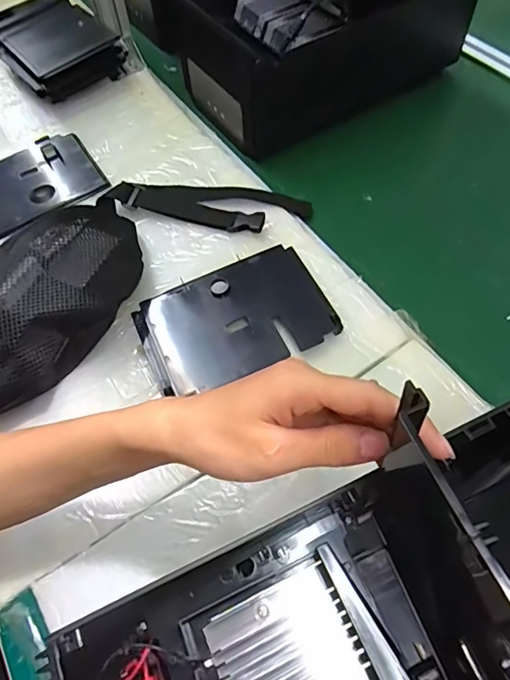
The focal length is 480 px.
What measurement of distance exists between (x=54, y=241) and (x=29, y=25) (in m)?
0.495

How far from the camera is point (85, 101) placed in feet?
2.253

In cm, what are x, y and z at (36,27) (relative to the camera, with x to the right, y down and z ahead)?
(-33.2, -47.4, 70.8)

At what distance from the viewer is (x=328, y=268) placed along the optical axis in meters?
0.503

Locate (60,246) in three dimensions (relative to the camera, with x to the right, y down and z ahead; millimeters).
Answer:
(-188, -91, 458)

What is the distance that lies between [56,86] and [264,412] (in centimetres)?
62.3

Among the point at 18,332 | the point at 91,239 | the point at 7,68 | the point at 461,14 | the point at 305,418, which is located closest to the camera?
the point at 305,418

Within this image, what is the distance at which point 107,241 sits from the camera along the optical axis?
47.3 centimetres

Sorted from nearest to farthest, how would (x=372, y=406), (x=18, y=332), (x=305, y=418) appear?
(x=372, y=406) → (x=305, y=418) → (x=18, y=332)

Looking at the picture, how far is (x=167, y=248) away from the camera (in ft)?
1.773

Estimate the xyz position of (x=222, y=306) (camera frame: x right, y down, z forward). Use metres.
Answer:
(-0.033, -0.035, 0.485)

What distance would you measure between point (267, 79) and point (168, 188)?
0.555 ft

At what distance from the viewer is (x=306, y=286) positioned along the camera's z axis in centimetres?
49.2

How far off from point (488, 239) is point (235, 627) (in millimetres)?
563

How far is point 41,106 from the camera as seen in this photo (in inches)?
26.53

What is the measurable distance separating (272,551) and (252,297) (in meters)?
0.257

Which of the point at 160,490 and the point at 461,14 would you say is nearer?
the point at 160,490

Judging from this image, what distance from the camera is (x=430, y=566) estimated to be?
0.277 m

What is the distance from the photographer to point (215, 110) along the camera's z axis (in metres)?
0.639

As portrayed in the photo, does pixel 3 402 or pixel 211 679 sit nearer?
pixel 211 679

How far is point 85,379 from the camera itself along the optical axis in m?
0.470

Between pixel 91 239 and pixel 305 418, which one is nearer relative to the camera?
pixel 305 418

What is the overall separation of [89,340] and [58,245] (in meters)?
0.097
